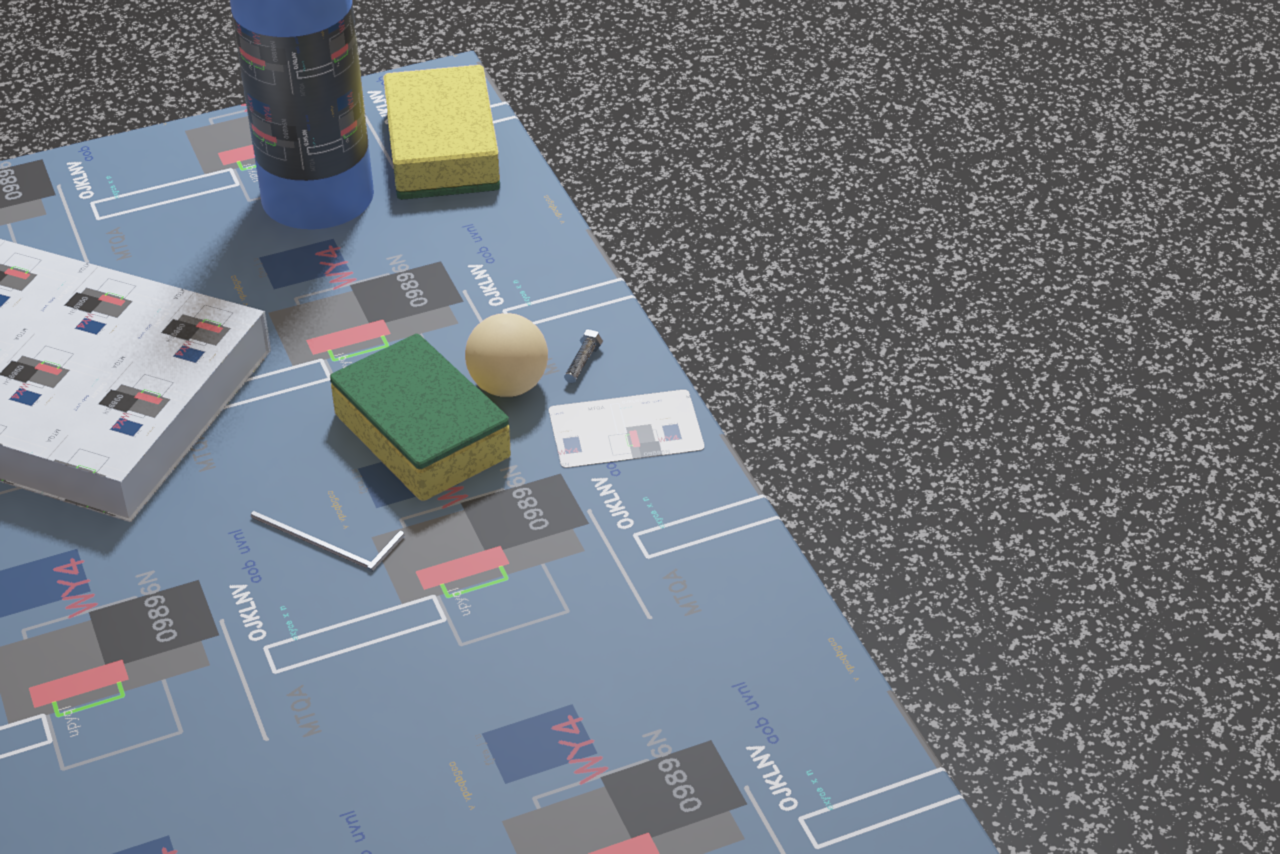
### For a 0.1 m opening, is the sponge seen at column 441, row 132 narrow enough?
(A) No
(B) Yes
(B) Yes

### Quick check: how far is the hex key seen at column 328, row 546 from the sponge seen at column 441, row 132?
(A) 0.20 m
(B) 0.36 m
(B) 0.36 m

### Length of the straight line joining the card seen at column 625, row 428 and the bolt seen at column 583, row 354?
(A) 0.03 m
(B) 0.06 m
(C) 0.27 m
(D) 0.13 m
(B) 0.06 m

### What's the distance from my viewpoint to the card?
(A) 1.33 m
(B) 0.71 m
(A) 1.33 m

### The length of the card is what?
(A) 0.16 m
(B) 0.09 m
(C) 0.32 m
(B) 0.09 m

